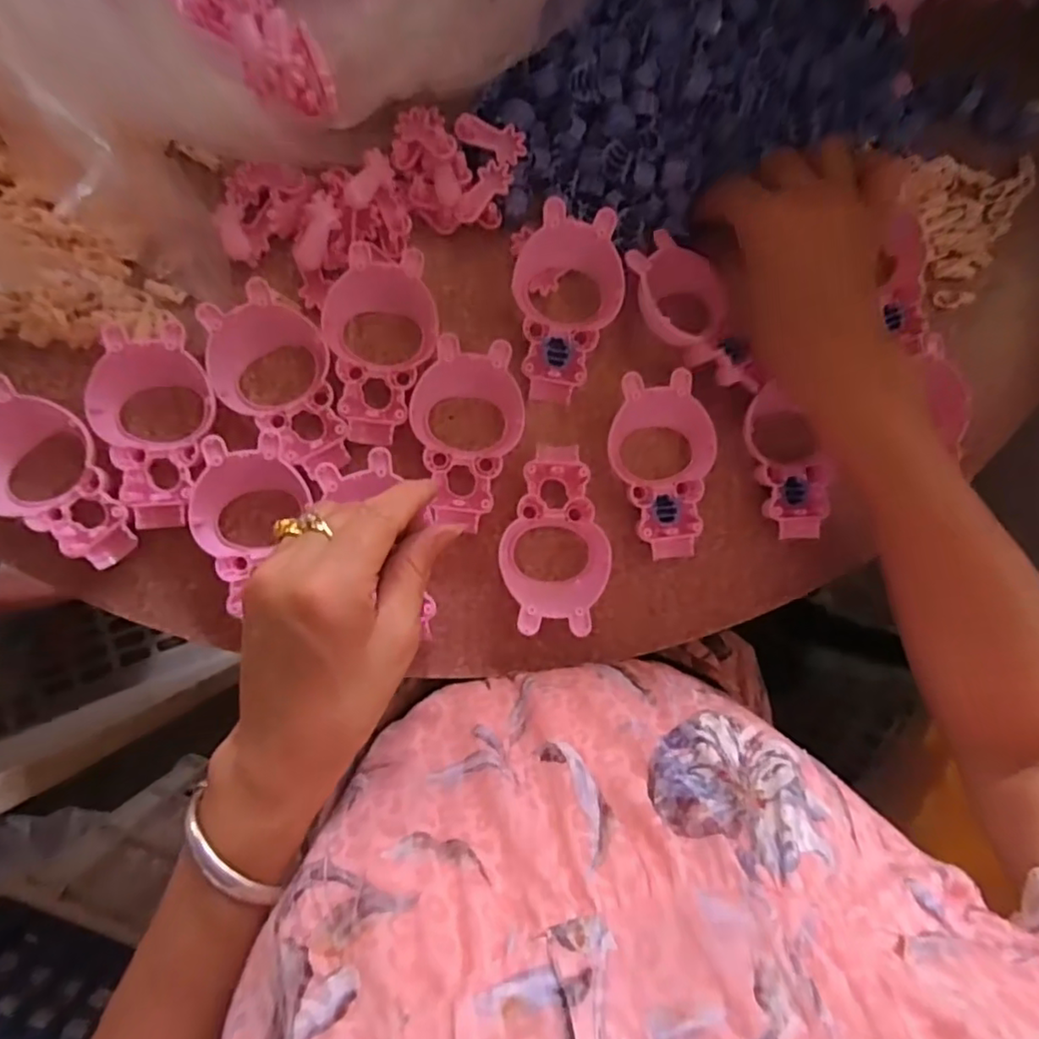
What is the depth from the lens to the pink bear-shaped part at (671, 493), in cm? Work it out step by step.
Edge pixels: (675, 369), (689, 556)
Physical size across the view: about 10.7 cm
Size in the image = sqrt((689 - 675)^2 + (556 - 369)^2) = 188 px
Focal length: about 620 px
Distance from the camera = focal length * physical size / size in the image = 620 * 10.7 / 188 = 35.3 cm
